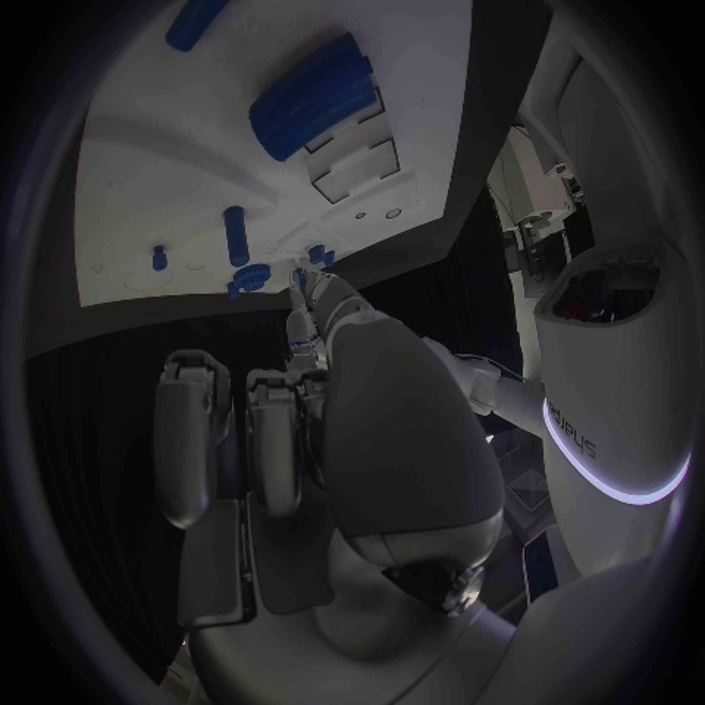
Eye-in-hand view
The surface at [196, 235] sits 5in from the camera.
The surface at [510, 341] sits 44in from the camera.
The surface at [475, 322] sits 48in from the camera.
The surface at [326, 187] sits 5in from the camera.
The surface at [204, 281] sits 9in from the camera.
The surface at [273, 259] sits 11in from the camera.
